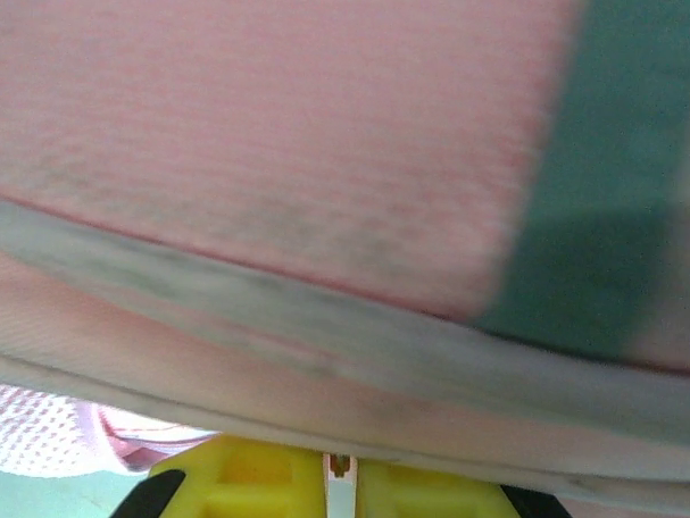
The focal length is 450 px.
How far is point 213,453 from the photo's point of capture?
6.8 centimetres

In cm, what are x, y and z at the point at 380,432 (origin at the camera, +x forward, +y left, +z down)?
(6.3, -0.5, 2.5)

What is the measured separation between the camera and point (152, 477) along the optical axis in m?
0.06

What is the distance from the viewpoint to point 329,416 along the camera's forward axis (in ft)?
0.21

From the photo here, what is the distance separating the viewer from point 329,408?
6.3 cm

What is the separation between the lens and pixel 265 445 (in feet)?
0.23

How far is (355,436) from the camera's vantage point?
0.06 meters

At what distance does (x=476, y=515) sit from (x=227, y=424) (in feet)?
0.12

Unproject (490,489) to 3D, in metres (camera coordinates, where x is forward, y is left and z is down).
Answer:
(0.060, -0.020, 0.031)

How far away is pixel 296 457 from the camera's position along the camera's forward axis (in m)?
0.07

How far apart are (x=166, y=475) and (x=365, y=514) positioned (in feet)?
0.09

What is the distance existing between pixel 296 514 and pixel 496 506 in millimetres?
25

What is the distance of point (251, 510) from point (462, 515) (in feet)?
0.09

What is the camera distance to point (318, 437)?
0.07 meters

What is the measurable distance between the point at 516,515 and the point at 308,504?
0.03 m

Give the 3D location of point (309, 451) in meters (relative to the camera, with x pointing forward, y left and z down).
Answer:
(0.068, 0.005, 0.030)

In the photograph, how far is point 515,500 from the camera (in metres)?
0.06
